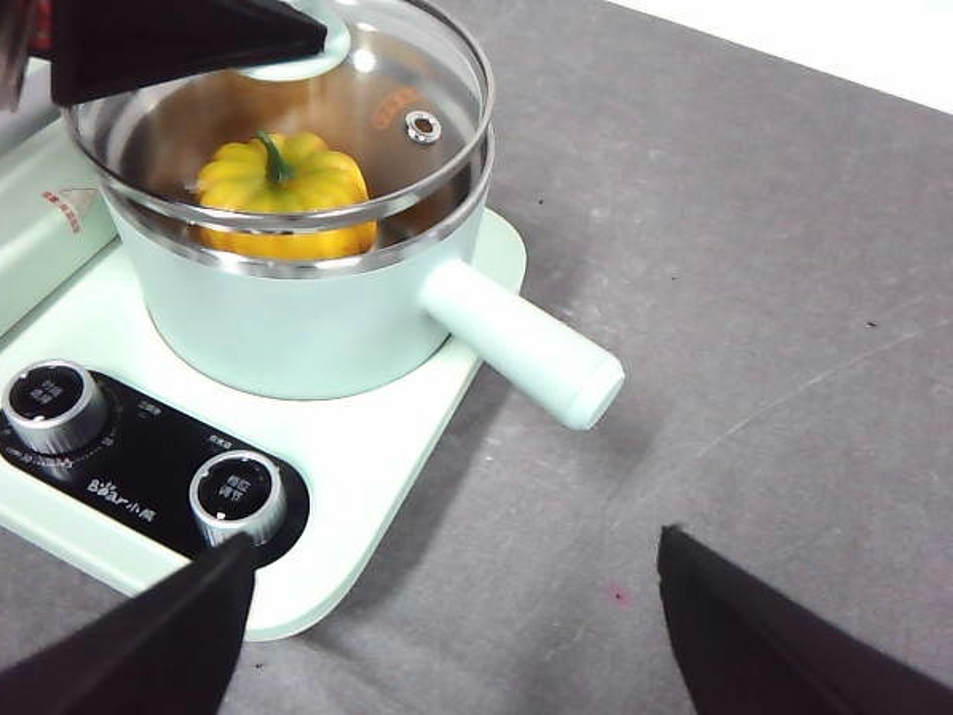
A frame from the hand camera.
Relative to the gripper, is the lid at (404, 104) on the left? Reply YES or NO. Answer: YES.
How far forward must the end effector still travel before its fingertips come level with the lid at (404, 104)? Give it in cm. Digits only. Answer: 24
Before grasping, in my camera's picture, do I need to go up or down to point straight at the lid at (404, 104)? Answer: up
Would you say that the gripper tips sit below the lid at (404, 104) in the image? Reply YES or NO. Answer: YES.
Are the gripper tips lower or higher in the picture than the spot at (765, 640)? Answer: Higher.
